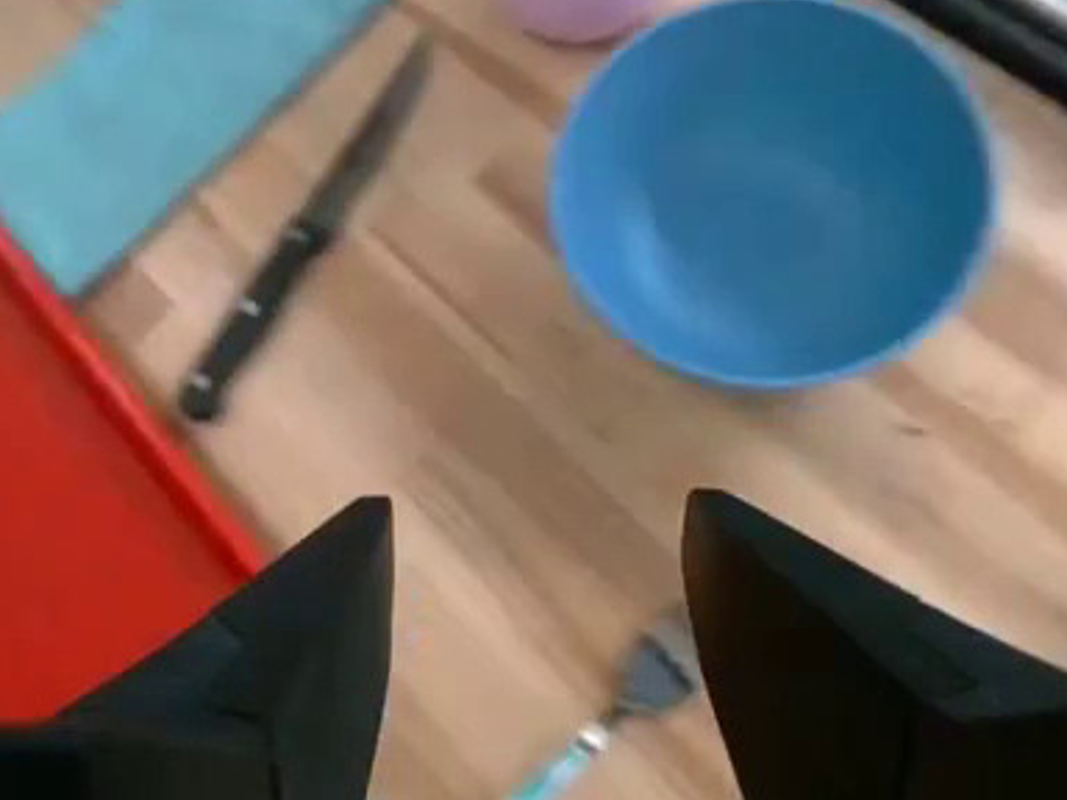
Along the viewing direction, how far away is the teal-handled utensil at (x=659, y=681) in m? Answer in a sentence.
The teal-handled utensil at (x=659, y=681) sits 0.340 meters from the camera.

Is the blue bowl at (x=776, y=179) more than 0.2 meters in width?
Nope

